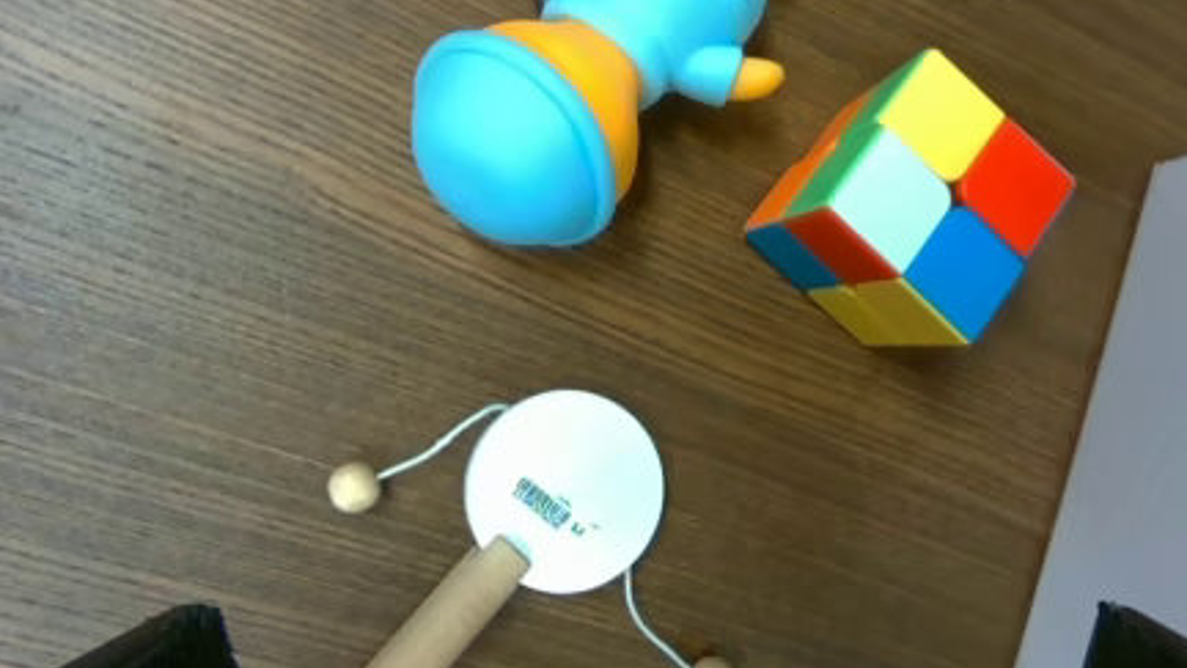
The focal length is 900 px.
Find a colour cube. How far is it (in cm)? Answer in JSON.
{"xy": [899, 224], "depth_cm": 20.2}
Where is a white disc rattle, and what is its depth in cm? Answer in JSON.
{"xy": [564, 479], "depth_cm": 22.1}
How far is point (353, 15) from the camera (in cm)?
22.2
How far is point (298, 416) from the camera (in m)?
0.21
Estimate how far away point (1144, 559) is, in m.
0.23
